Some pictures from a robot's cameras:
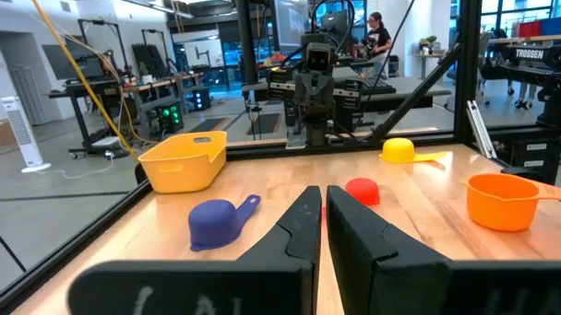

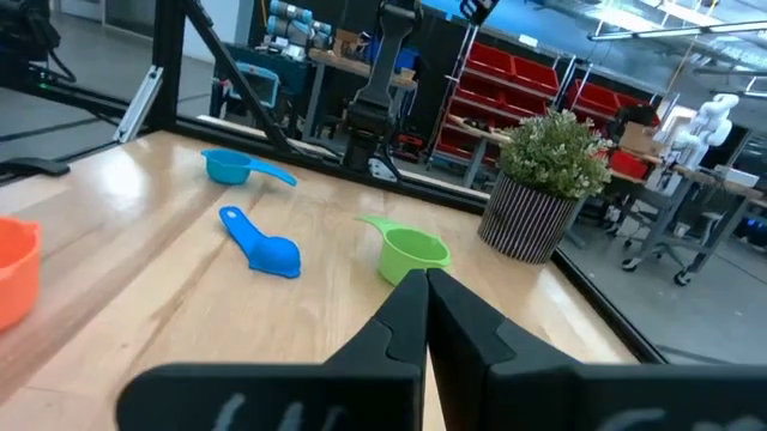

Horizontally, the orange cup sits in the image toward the left.
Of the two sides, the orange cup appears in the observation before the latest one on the right.
